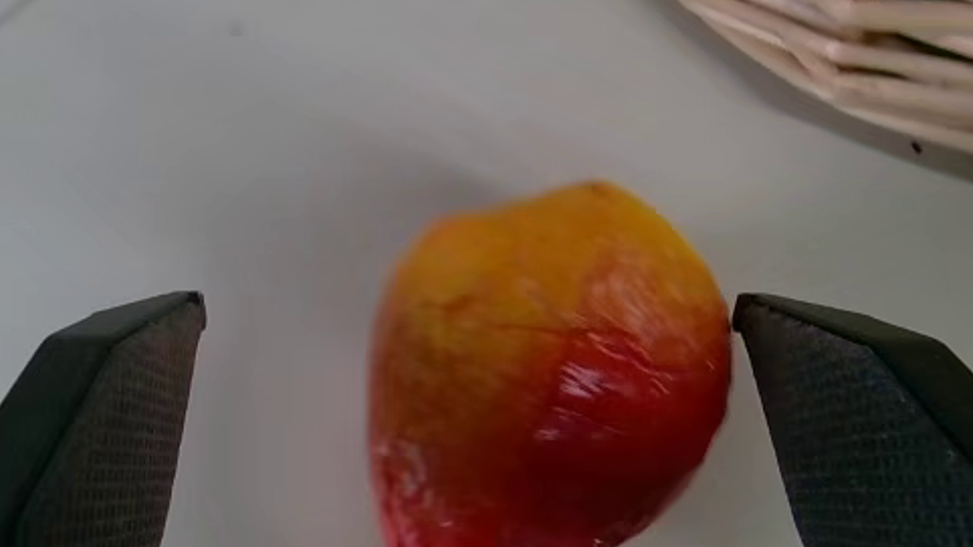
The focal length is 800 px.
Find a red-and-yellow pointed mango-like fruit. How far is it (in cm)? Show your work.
Pixel: (537, 412)
Endpoints: (369, 462), (724, 409)
Apparent size = sqrt((724 - 369)^2 + (462 - 409)^2) = 359 px
Actual size: about 4.2 cm
Depth = focal length * actual size / apparent size = 800 * 4.2 / 359 = 9.4 cm
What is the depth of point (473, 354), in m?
0.091
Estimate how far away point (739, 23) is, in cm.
13.7
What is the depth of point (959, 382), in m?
0.071
